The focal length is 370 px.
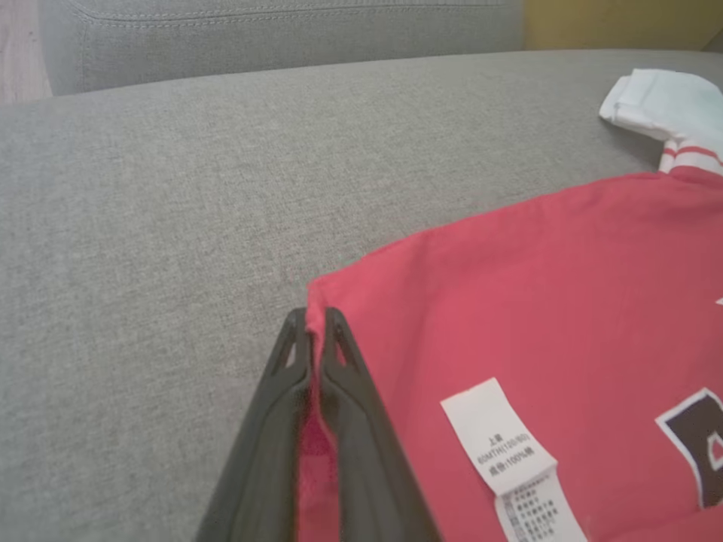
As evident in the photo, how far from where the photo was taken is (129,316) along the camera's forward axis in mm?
127

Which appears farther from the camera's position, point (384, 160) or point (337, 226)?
point (384, 160)

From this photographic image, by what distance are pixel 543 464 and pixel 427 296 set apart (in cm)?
7.2

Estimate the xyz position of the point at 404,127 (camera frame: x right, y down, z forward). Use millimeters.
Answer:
(24, -83, 220)

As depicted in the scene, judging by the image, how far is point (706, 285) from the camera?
19.5 centimetres

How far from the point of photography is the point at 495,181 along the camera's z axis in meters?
0.21

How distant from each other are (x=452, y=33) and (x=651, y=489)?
1.523 ft

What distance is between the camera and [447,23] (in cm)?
43.2

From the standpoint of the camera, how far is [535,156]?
22.8 cm

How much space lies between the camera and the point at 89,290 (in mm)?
128

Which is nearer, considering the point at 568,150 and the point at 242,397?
the point at 242,397

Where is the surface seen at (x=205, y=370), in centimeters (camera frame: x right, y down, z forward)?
(-5.5, 3.5, 12.3)

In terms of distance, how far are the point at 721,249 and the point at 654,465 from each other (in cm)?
13.6

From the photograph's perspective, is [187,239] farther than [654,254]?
No

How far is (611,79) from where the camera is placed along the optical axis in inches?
12.37

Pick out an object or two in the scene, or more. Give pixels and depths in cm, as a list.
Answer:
- garment (547, 287): 17.6 cm

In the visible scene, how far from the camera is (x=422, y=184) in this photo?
195mm

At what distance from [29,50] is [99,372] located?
0.98 m
